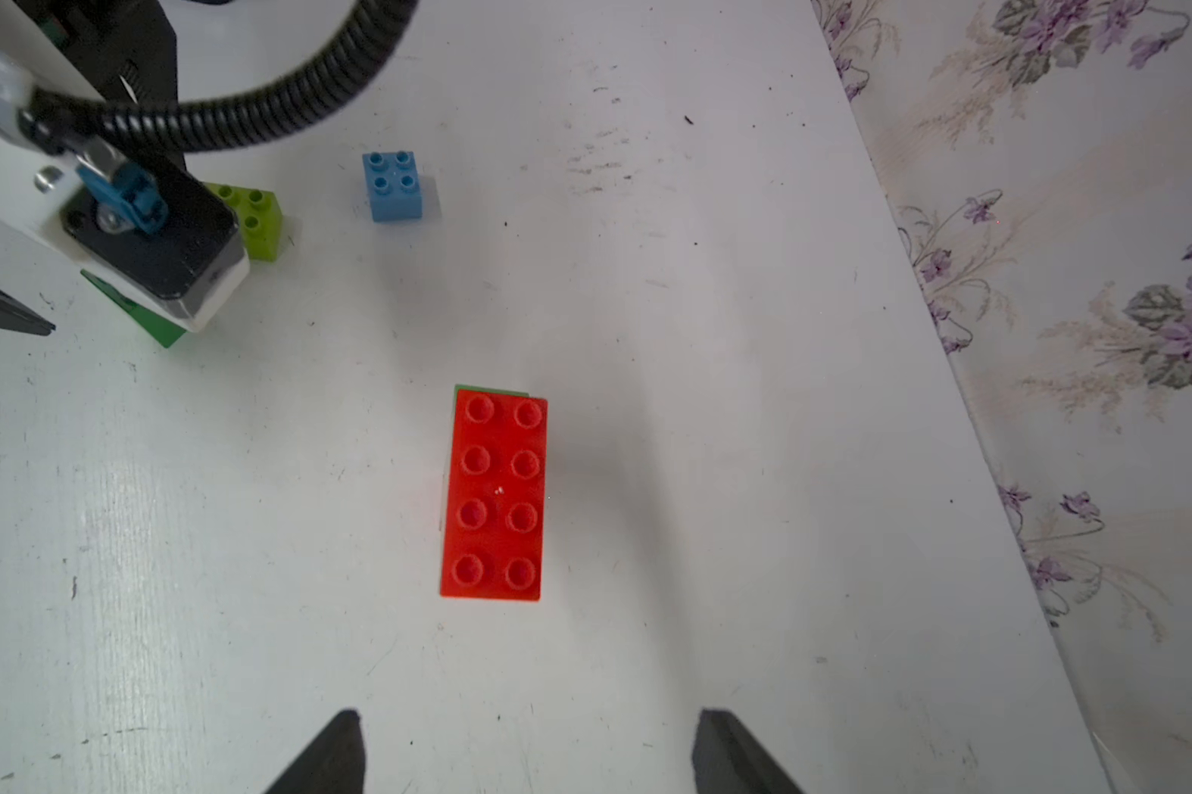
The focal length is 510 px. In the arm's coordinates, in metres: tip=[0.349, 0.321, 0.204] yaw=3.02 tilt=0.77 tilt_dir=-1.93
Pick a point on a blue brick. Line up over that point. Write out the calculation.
Blue brick: at (391, 168)
Going straight down, the gripper lands at: (450, 655)
Gap right in the image ~ -0.052 m
Gap up in the image ~ 0.269 m
Image right, in the arm's axes = (cos(yaw), sin(yaw)) = (cos(3.02), sin(3.02)) = (-0.993, 0.121)
Image up, in the arm's axes = (-sin(yaw), cos(yaw)) = (-0.121, -0.993)
Move = gap right * image right + gap up * image up = -0.052 * (-0.993, 0.121) + 0.269 * (-0.121, -0.993) = (0.019, -0.273) m
New position = tip + move = (0.349, 0.321) + (0.019, -0.273) = (0.368, 0.048) m
Distance to move = sqrt(0.019**2 + (-0.273)**2) = 0.274 m
Lined up to begin with (within 0.02 m)? 0.274 >= 0.02, so no
